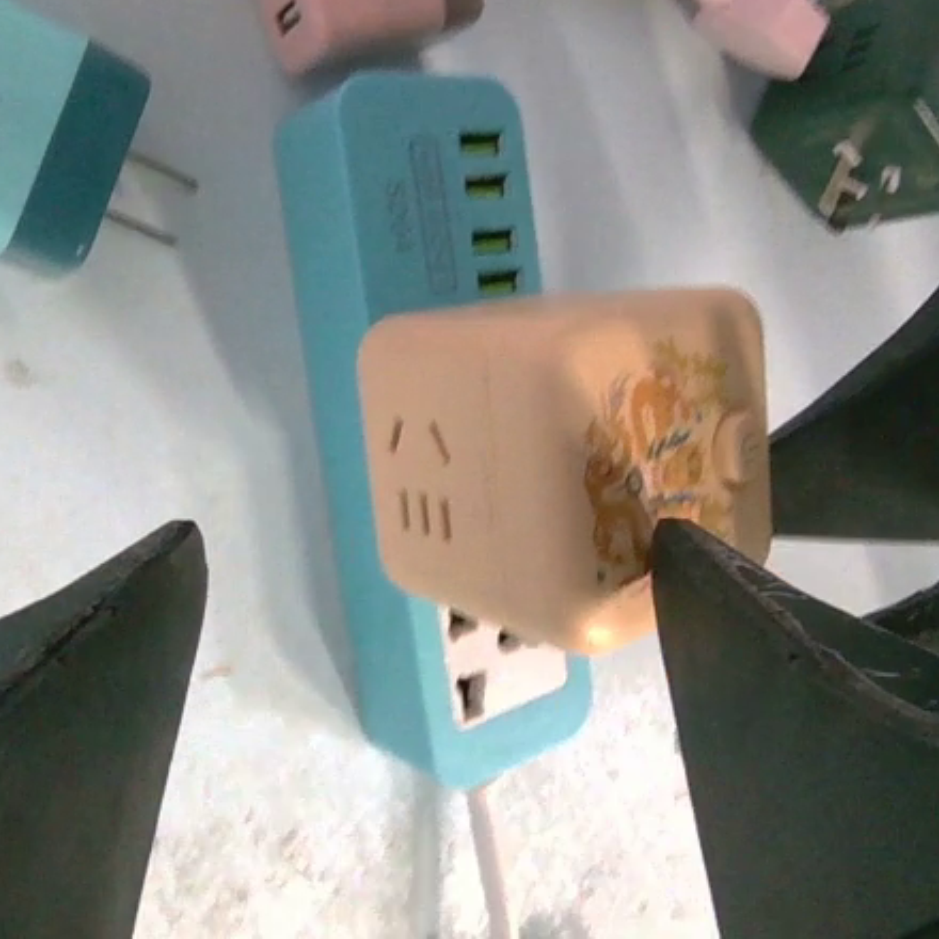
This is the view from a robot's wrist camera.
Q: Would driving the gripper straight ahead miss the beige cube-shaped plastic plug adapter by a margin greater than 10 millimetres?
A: yes
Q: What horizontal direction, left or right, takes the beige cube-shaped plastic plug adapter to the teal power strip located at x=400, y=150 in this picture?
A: left
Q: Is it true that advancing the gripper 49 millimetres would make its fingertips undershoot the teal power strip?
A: yes
